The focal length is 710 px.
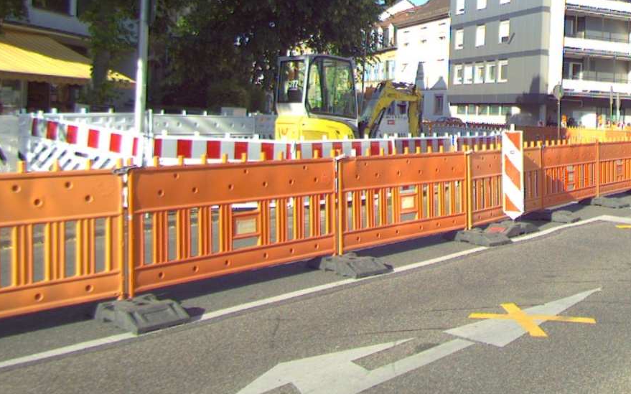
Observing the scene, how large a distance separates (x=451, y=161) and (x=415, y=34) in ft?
189

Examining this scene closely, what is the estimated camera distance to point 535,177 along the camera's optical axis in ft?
33.0

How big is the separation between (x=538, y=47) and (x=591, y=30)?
4.20 m

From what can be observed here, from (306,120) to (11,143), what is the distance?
414cm

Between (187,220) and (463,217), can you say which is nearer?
(187,220)

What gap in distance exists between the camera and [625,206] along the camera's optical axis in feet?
35.0

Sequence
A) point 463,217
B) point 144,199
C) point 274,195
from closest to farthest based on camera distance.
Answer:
point 144,199 → point 274,195 → point 463,217

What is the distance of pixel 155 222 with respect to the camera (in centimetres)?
579

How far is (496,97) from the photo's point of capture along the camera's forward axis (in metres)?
50.3

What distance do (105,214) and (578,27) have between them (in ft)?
149

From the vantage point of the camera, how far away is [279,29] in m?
18.0

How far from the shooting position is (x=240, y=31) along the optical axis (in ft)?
62.2

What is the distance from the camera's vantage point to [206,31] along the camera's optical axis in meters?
18.7

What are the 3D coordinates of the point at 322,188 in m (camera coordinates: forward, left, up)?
(7.06, -0.08, 0.08)

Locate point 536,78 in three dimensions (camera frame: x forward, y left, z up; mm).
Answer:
(44576, -14454, 7405)

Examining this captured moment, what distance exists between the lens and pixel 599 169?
11.9 metres

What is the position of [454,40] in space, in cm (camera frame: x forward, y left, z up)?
(5595, -1116, 1217)

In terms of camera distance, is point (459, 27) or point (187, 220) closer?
point (187, 220)

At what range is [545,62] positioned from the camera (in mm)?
44304

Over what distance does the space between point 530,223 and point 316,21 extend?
33.7 ft

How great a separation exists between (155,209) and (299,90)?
21.5 ft

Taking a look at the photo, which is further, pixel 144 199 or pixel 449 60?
pixel 449 60

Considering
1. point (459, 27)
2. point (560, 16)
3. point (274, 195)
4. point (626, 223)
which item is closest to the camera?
point (274, 195)
